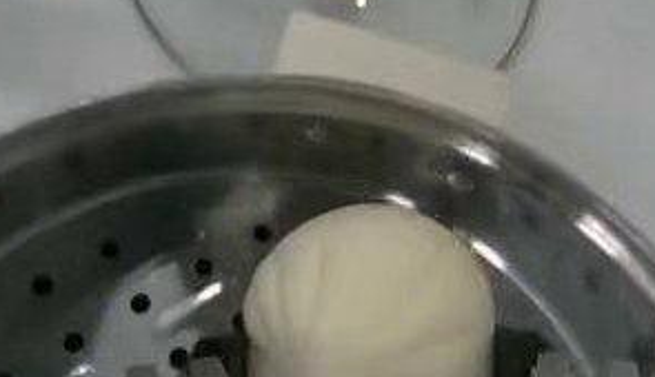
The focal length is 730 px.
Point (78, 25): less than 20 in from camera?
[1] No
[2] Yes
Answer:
[2] Yes
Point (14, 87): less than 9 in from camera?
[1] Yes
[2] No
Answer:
[2] No
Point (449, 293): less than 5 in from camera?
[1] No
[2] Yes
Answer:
[1] No
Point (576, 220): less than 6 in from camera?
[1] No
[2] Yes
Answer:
[1] No
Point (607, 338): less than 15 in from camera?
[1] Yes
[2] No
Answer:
[1] Yes
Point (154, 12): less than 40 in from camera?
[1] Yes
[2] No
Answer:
[1] Yes
